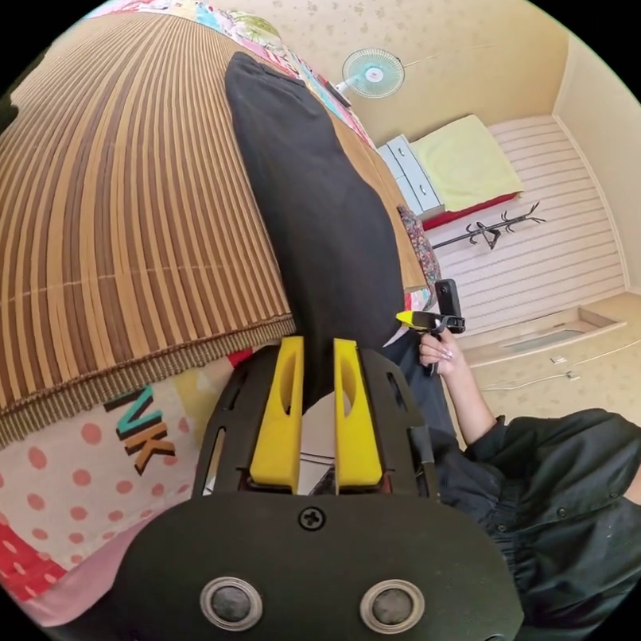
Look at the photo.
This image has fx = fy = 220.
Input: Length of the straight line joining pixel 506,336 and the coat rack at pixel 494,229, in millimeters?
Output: 1302
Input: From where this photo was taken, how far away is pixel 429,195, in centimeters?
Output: 205.3
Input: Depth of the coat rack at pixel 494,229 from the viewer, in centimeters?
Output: 207.8
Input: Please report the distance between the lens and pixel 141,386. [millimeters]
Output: 94
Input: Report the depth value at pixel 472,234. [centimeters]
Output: 217.6
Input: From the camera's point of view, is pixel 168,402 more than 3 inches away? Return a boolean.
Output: True
